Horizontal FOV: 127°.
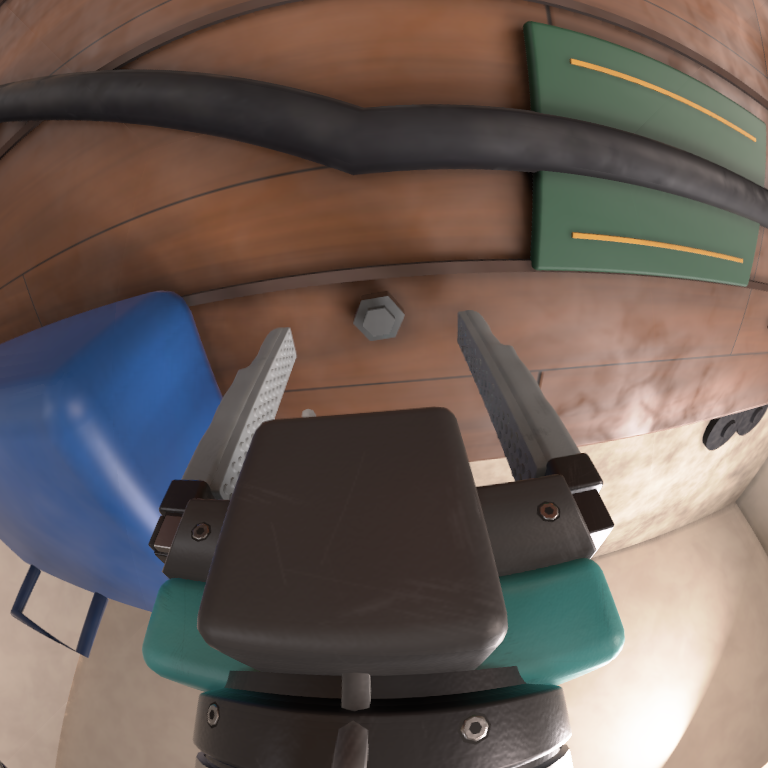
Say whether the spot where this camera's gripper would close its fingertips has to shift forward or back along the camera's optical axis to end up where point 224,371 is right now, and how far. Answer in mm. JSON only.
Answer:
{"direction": "forward", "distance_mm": 27}

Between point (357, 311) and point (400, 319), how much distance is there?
2.2 centimetres

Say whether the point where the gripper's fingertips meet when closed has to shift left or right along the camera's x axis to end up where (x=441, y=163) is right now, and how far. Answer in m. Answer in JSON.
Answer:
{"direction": "right", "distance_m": 0.029}

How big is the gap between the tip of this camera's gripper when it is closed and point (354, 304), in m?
0.02

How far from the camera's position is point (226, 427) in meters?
0.10

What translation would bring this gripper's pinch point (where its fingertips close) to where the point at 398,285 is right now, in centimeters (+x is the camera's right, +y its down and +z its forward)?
(1.2, -2.4, 0.1)

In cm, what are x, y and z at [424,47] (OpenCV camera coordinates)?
(1.8, -14.8, 10.0)

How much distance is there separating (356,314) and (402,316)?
0.074 ft

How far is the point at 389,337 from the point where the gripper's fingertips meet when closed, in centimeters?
1.1

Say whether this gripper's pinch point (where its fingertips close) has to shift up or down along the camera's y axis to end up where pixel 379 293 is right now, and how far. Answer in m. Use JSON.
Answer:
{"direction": "up", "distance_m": 0.020}

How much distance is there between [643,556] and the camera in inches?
76.45

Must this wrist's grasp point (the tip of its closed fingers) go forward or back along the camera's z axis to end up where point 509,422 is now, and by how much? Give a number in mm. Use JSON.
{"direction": "back", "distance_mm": 68}

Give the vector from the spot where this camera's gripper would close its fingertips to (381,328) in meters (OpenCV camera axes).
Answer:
(0.003, -0.002, 0.001)

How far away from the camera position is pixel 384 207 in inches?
5.72

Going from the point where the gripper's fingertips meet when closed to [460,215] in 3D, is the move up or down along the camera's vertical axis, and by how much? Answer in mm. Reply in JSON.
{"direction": "up", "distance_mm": 55}

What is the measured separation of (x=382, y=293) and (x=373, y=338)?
0.02 metres

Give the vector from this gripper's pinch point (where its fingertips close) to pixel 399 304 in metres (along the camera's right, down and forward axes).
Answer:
(0.012, -0.016, 0.006)

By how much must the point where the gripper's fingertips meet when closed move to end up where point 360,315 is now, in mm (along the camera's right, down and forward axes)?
(-7, -9, 1)

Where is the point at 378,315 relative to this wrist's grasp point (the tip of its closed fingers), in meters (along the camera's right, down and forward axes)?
(0.002, -0.008, -0.003)

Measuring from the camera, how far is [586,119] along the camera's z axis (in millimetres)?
109
